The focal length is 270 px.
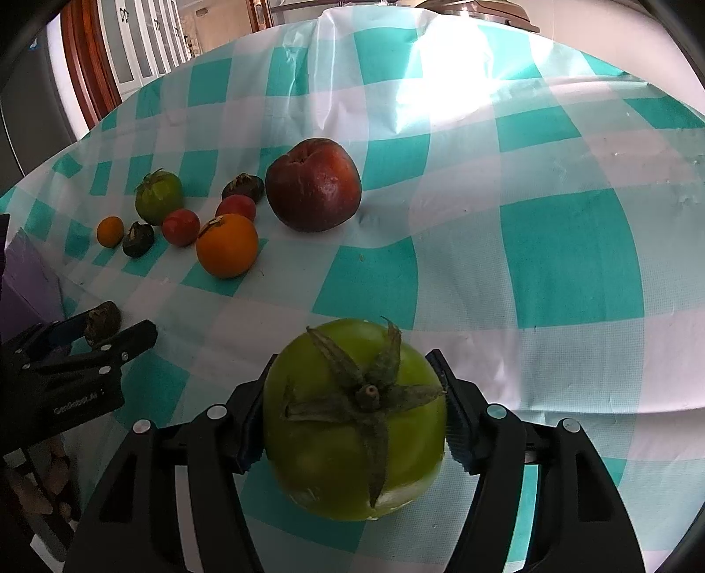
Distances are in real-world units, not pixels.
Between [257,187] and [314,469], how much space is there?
0.223m

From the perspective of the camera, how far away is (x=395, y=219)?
0.544 feet

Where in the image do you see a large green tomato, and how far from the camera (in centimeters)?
(355,418), 6.5 centimeters

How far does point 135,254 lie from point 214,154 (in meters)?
0.135

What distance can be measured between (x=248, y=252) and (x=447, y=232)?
0.119m

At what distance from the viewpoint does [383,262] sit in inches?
6.42

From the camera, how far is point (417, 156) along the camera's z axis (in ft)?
0.604

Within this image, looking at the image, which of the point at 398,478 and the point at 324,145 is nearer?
the point at 398,478

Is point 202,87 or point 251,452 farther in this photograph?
point 202,87

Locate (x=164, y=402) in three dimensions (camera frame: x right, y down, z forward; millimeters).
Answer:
(-108, 62, 118)

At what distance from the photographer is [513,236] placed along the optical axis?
9.9 centimetres

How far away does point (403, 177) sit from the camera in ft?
0.600

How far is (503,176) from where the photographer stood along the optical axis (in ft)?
0.391

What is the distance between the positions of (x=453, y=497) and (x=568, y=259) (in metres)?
0.106

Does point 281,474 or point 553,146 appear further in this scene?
point 553,146

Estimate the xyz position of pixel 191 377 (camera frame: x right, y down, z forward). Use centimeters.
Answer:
(-9.1, 4.7, 12.7)

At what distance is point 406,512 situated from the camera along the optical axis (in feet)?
0.266

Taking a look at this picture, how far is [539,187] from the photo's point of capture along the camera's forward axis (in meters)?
0.098
